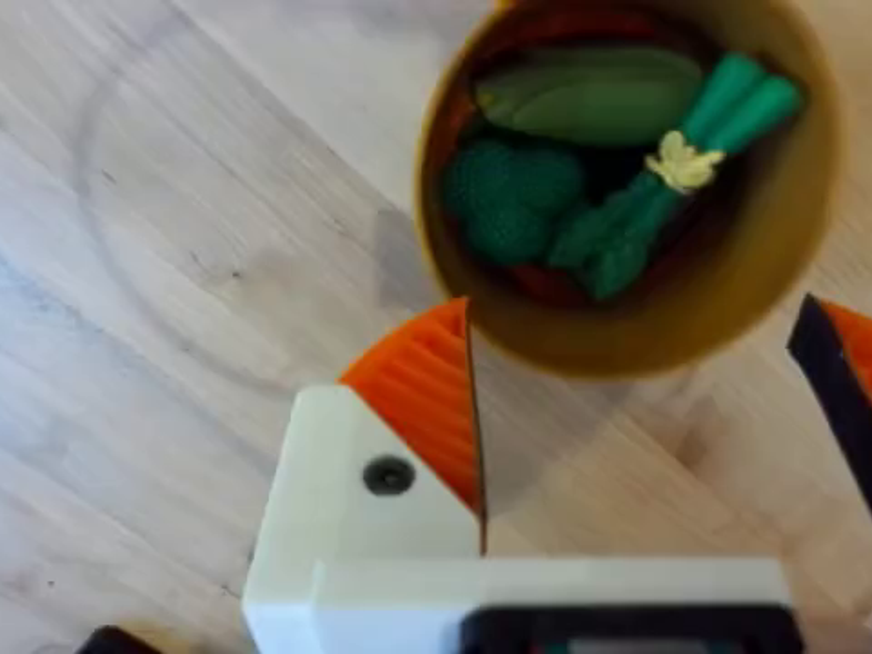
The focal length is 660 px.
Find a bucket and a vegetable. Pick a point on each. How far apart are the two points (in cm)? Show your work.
Bucket: at (627, 182), depth ≈ 27.5 cm
Vegetable: at (662, 164), depth ≈ 25.5 cm
Gap in the image plane ≈ 0.9 cm
Depth gap = 27.5 − 25.5 = 2.0 cm
Distance = √(gap in the image plane² + depth gap²) = √(0.9² + 2.0²) = 2.2 cm
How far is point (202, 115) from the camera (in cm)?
29.0
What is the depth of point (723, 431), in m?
0.348
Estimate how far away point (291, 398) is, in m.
0.328
